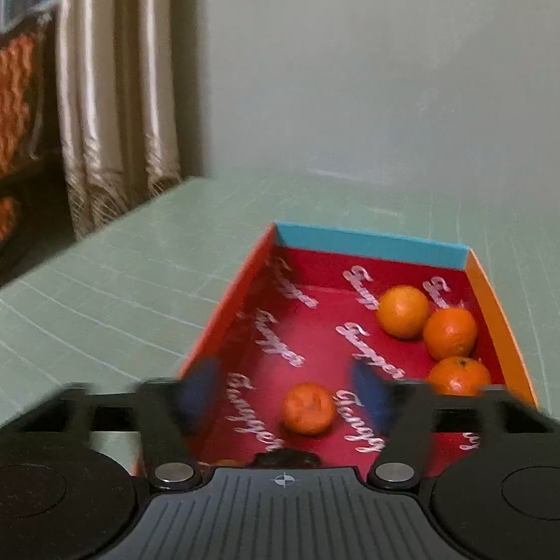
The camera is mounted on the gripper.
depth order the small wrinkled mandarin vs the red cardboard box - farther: the red cardboard box
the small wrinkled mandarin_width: 28 millimeters
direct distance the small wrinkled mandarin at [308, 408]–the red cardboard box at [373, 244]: 152 millimeters
